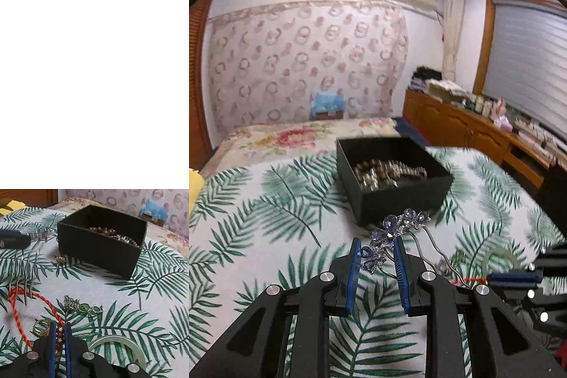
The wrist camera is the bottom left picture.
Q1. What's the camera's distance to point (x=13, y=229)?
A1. about 29.4 centimeters

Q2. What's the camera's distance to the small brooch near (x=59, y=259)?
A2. about 21.6 centimeters

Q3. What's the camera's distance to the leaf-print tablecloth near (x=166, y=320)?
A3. about 17.9 centimeters

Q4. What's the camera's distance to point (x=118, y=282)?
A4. about 21.2 centimeters

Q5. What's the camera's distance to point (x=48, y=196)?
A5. about 117.5 centimeters

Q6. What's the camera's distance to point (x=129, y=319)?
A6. about 17.2 centimeters

